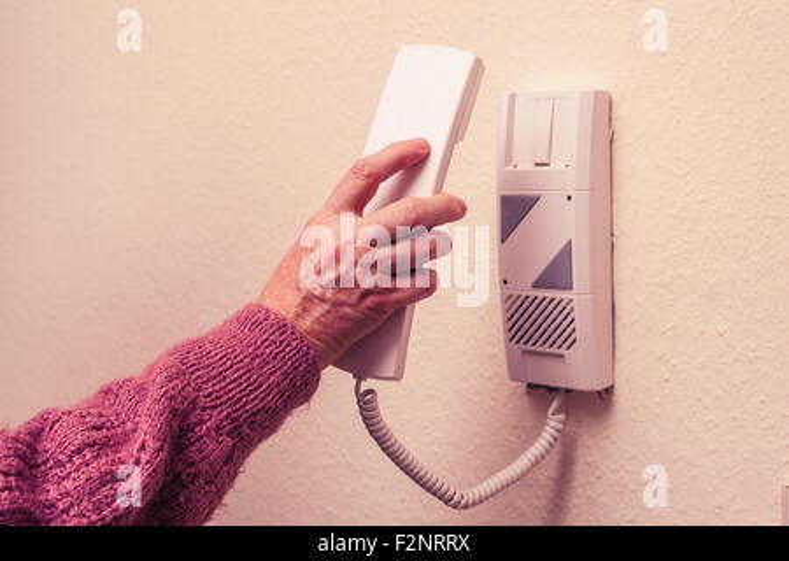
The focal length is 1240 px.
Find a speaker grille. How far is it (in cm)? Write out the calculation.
Position in the image: (540, 321)
Opposite edges: (504, 312), (574, 332)
Span in the image = √((574 − 504)² + (332 − 312)²) = 73 px
Actual span ≈ 5.0 cm
Depth = focal length × actual span ÷ span in the image = 1240 × 5.0 ÷ 73 = 84.9 cm
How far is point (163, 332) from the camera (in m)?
1.111
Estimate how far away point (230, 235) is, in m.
1.050
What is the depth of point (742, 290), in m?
0.803
